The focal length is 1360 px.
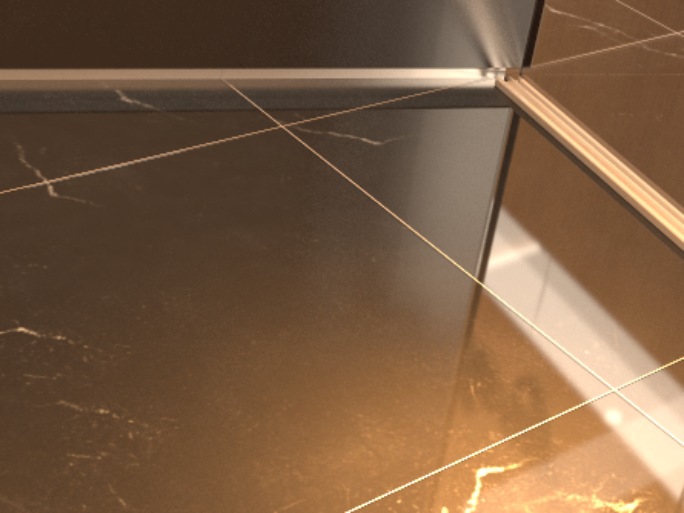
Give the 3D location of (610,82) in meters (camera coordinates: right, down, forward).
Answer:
(0.58, -0.38, 2.92)

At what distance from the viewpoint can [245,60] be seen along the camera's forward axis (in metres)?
3.02

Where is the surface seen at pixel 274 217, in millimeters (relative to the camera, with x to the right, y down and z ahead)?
(-130, -76, 2641)

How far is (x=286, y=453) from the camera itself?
2.09 metres

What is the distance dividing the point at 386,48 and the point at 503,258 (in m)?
0.71

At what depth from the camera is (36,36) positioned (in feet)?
9.38

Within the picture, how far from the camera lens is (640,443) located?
2216mm

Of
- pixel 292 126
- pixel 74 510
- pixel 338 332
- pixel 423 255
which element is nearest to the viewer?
pixel 74 510

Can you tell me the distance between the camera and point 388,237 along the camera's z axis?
263cm

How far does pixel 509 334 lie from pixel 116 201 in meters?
0.79

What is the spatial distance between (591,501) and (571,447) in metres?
0.12

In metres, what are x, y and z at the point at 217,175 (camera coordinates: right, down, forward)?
(-0.25, -0.16, 2.74)

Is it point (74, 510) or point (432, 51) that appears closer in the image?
point (74, 510)

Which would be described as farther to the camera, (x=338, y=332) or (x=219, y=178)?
(x=219, y=178)

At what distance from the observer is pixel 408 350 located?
2344mm

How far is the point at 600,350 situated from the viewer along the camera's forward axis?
7.91ft

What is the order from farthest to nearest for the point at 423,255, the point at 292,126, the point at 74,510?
the point at 292,126 > the point at 423,255 > the point at 74,510

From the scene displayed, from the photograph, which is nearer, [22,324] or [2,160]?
[22,324]

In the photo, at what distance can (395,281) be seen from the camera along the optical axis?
2.51 meters

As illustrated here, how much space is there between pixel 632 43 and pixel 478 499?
1.20m

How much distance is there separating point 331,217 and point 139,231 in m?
0.38

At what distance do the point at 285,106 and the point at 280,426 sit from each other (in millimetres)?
1065

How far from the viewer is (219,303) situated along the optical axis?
2387 mm
